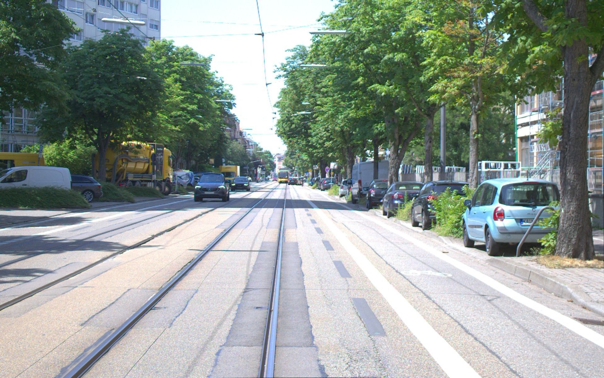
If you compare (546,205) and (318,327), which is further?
(546,205)

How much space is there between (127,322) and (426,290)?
5097 millimetres

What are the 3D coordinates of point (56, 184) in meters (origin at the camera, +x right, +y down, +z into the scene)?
(-10.91, -0.03, 48.39)

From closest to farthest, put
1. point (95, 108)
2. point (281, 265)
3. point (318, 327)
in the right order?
1. point (318, 327)
2. point (281, 265)
3. point (95, 108)

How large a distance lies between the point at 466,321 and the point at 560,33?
7989 millimetres

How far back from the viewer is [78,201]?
4574cm

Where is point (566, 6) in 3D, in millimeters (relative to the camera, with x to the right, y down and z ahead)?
(4485, -2994, 18178)

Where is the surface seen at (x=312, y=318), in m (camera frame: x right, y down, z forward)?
(0.13, 1.42, 11.57)

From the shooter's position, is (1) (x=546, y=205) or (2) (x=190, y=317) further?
(1) (x=546, y=205)

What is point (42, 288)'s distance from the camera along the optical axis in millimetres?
14299

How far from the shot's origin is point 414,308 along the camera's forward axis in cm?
1258

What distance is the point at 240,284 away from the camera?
15.2 meters

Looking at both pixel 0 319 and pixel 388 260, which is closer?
pixel 0 319

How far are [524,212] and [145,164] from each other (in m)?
56.5

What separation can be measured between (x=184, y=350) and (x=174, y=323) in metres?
1.83

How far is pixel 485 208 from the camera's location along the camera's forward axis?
23694 mm

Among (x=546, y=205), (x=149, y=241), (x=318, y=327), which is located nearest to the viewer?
(x=318, y=327)

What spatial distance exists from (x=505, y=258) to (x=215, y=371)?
1246cm

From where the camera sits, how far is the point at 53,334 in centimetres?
1019

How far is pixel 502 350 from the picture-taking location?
9839 millimetres

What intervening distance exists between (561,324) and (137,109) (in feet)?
192

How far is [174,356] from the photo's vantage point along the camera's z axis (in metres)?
9.10

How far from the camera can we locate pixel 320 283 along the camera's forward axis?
1541cm
